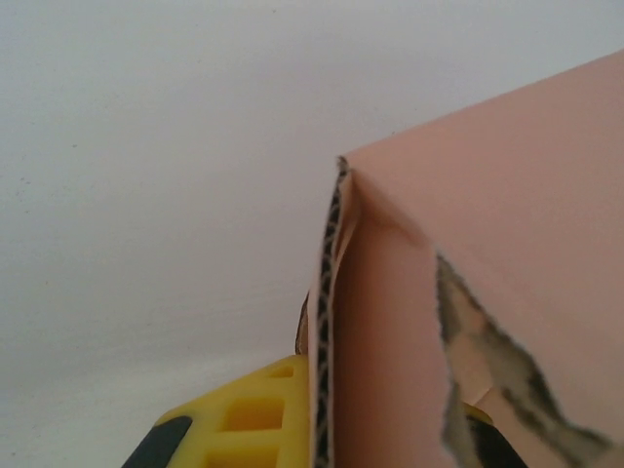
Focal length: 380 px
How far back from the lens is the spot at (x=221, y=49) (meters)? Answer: roughly 0.232m
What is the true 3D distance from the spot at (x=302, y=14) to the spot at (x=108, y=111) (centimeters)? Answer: roughly 14.6cm
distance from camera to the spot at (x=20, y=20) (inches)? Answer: roughly 7.9in
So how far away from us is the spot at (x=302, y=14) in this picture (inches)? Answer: roughly 10.2in
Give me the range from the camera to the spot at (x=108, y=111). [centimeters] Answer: roughly 19.9cm
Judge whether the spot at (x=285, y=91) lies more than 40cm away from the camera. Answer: no
